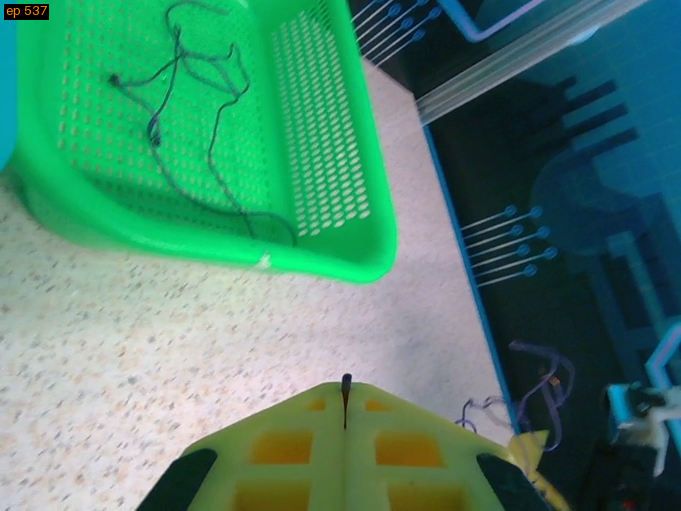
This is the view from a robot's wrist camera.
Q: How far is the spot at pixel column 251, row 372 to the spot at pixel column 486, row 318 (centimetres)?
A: 53.7
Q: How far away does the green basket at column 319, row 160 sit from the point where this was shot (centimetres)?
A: 37.6
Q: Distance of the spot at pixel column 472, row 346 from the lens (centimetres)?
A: 63.0
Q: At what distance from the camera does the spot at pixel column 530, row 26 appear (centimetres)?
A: 67.9
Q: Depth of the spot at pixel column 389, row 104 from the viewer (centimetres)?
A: 69.0
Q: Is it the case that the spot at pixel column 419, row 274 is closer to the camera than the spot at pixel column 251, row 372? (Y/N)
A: N.
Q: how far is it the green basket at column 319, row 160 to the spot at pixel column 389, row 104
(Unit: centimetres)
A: 36.9
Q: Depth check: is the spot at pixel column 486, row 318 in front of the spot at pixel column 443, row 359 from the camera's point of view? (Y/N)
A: N.
